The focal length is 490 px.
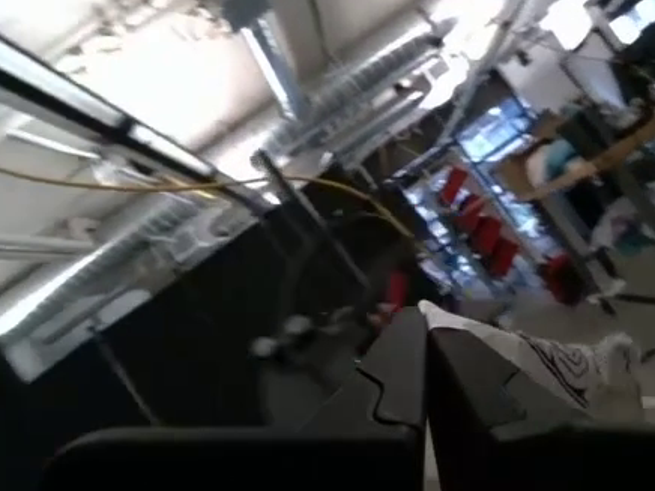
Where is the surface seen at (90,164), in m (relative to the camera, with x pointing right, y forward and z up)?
(-1.767, 3.822, 0.609)

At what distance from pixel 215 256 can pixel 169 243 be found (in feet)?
9.622

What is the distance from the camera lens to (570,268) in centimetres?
350.7

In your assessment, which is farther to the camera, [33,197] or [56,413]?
[33,197]

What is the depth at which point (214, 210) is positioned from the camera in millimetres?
5320

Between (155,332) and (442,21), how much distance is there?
3.757 m

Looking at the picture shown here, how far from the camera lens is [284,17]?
3.673 meters

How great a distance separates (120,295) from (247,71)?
277.9 centimetres

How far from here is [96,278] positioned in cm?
503.1

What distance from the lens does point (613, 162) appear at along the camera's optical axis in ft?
6.980

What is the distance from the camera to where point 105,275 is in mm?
5091

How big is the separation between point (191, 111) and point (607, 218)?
3.136 meters

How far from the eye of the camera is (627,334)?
259.9 cm

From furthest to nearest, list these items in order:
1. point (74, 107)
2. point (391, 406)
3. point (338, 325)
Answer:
1. point (74, 107)
2. point (338, 325)
3. point (391, 406)

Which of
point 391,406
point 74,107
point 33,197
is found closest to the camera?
point 391,406

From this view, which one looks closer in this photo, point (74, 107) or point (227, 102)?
point (74, 107)

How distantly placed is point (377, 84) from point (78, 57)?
9.624ft

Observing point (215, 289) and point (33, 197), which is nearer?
point (215, 289)

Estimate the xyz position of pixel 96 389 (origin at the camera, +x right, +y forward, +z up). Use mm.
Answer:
(-1160, 2563, -731)

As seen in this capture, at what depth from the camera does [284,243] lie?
2.514m

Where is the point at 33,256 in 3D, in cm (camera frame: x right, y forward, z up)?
(-231.9, 406.4, -8.5)

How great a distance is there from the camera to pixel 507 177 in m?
3.221

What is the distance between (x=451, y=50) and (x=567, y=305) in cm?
287.9
